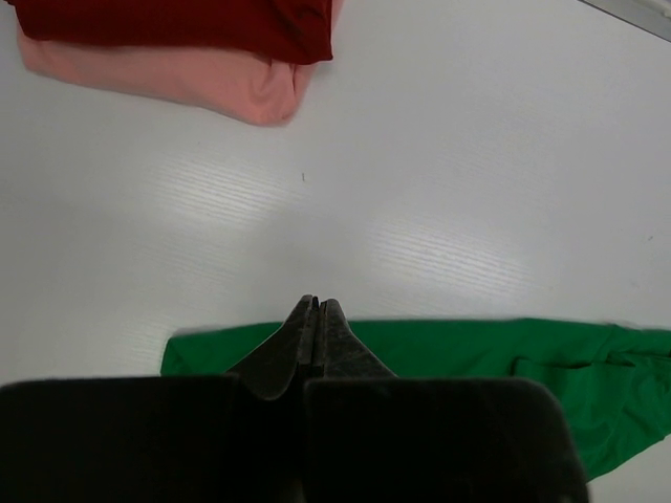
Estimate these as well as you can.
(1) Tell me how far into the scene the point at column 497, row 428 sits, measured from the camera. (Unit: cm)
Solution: 3.2
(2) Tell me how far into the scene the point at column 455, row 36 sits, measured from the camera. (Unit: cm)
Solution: 37.7
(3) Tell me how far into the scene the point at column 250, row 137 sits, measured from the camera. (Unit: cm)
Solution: 35.8
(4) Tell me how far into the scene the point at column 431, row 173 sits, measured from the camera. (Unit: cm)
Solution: 38.4
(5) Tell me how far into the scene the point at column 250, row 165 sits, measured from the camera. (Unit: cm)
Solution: 36.0
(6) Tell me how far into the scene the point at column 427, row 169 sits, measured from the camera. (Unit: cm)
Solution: 38.3
